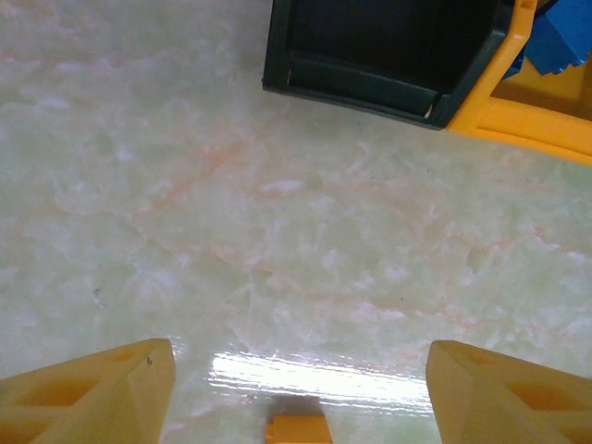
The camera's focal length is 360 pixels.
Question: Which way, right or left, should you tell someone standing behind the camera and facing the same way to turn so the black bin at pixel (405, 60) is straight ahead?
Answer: Right

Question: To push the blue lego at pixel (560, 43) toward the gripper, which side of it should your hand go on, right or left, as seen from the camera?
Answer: Right

